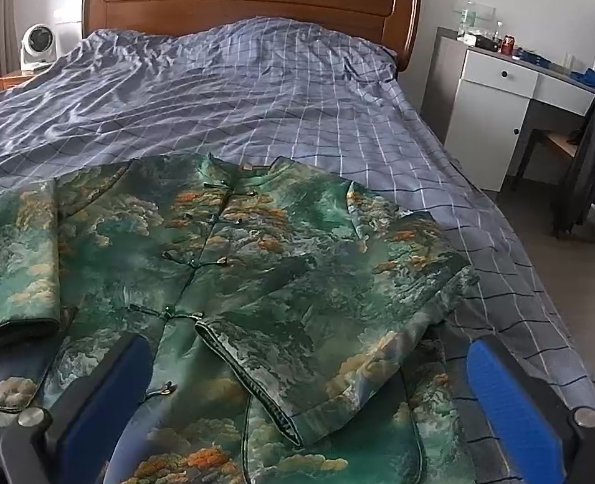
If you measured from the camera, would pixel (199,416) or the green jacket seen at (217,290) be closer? Pixel (199,416).
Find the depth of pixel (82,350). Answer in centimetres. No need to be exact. 31 centimetres.
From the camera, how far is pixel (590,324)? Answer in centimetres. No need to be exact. 118 centimetres.
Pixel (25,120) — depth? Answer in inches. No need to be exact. 33 inches.
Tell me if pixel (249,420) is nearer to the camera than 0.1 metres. Nope.
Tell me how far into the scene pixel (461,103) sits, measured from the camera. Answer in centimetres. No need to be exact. 161 centimetres.
